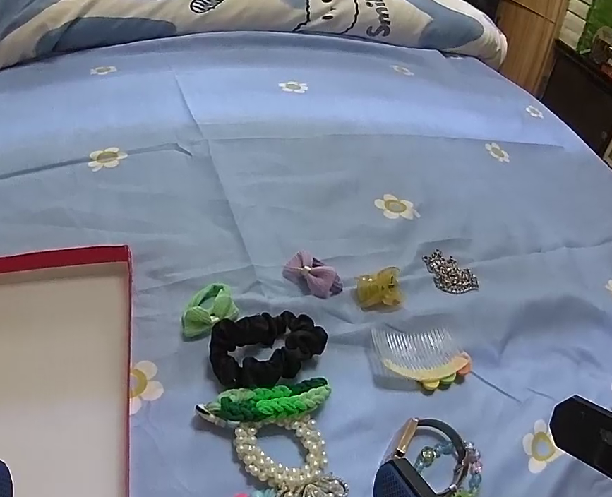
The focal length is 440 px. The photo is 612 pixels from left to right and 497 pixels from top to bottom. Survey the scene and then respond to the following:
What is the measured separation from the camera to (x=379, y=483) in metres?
0.106

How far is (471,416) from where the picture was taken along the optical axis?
300mm

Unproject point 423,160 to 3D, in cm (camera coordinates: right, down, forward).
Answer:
(16.3, -12.3, 57.7)

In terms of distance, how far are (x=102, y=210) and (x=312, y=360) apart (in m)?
0.251

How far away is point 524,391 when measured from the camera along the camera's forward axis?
32.6 centimetres

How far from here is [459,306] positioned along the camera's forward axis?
0.382 meters

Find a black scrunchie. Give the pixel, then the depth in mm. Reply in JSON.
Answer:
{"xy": [266, 348], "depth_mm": 312}

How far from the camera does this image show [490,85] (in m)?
0.942

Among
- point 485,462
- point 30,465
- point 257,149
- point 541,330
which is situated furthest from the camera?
point 257,149

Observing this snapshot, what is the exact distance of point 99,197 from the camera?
0.410 metres

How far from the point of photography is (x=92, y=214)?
0.390m

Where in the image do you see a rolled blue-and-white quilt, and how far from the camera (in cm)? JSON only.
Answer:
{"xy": [108, 15], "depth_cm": 69.7}

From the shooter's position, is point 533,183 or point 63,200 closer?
point 63,200

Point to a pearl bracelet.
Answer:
(279, 454)

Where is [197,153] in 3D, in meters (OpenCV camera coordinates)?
(-0.120, -0.113, 0.489)

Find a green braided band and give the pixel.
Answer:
(270, 403)

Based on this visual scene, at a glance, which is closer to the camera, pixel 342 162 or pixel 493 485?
pixel 493 485

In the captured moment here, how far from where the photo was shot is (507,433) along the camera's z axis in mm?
291

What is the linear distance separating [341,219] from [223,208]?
0.118 metres

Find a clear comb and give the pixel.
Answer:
[417, 354]

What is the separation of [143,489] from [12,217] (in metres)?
0.316

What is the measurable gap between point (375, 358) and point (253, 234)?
16.0 centimetres
